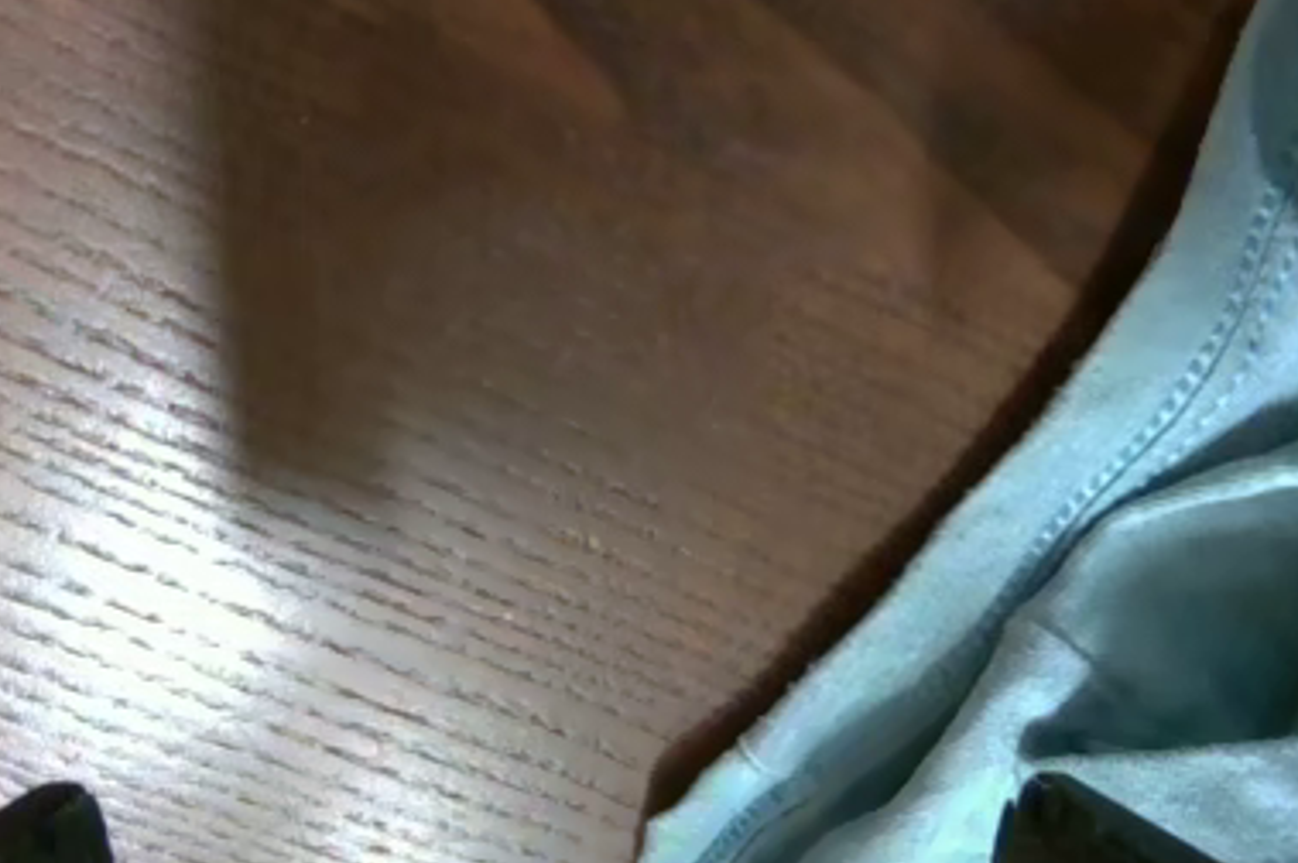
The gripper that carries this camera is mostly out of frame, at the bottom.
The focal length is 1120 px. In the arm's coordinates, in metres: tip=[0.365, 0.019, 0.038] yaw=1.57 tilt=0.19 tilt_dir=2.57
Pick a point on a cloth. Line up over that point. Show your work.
Cloth: pixel (1268, 607)
Where the gripper would land: (510, 595)
Error right in the image ≈ 0.097 m
Error up in the image ≈ -0.002 m
Image right, in the arm's axes = (cos(yaw), sin(yaw)) = (cos(1.57), sin(1.57)) = (0.001, 1.000)
Image up, in the arm's axes = (-sin(yaw), cos(yaw)) = (-1.000, 0.001)
Move = error right * image right + error up * image up = 0.097 * (0.001, 1.000) + (-0.002) * (-1.000, 0.001) = (0.002, 0.097) m
Goal = tip + move = (0.365, 0.019) + (0.002, 0.097) = (0.367, 0.116) m
Distance to move = sqrt(0.002^2 + 0.097^2) = 0.097 m
Lined up already (within 0.02 m)? 0.097 >= 0.02, so no
